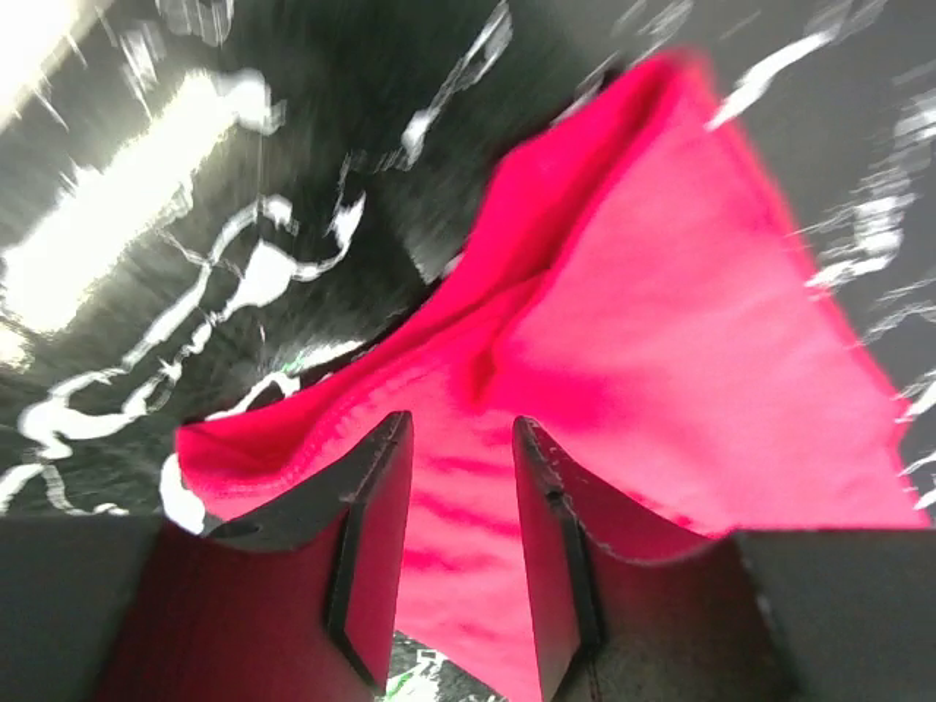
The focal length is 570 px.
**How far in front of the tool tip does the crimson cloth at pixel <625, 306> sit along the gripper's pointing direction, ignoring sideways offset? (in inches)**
2.3 in.

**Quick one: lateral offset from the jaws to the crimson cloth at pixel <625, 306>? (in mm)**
Right 55 mm.

